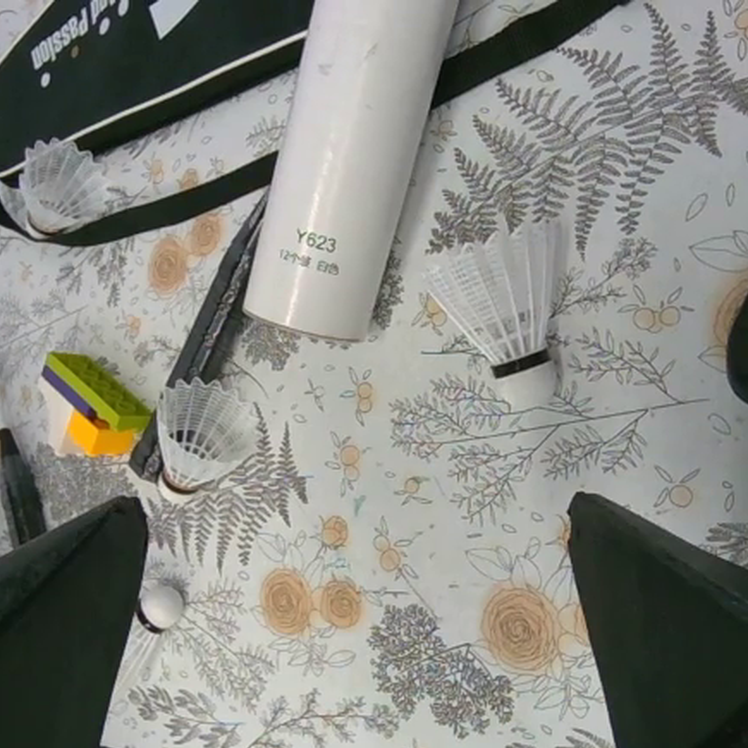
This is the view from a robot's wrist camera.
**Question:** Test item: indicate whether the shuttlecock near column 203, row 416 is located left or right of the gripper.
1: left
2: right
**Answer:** 1: left

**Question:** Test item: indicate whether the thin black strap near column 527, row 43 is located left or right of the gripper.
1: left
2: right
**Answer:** 2: right

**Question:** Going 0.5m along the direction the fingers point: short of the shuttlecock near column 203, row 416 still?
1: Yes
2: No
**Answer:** 2: No

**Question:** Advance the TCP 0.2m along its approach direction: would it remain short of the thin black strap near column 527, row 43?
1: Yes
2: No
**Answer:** 1: Yes

